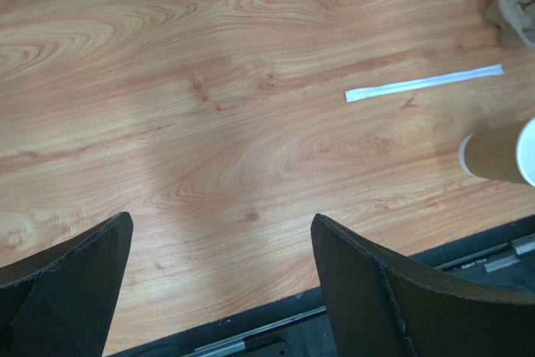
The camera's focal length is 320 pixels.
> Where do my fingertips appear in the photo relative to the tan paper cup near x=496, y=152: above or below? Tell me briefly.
The fingertips appear below the tan paper cup near x=496, y=152 in the photo.
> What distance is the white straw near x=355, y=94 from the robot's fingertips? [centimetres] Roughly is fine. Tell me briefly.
Right now, the white straw near x=355, y=94 is 35 centimeters from the gripper tips.
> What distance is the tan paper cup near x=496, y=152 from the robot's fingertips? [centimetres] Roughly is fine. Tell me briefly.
Right now, the tan paper cup near x=496, y=152 is 41 centimeters from the gripper tips.
